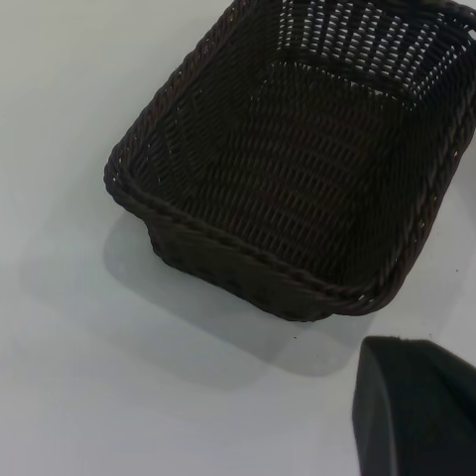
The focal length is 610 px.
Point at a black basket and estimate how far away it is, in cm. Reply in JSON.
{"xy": [304, 169], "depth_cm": 51.4}
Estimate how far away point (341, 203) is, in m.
0.498
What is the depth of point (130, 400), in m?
0.437
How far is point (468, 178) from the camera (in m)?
0.535
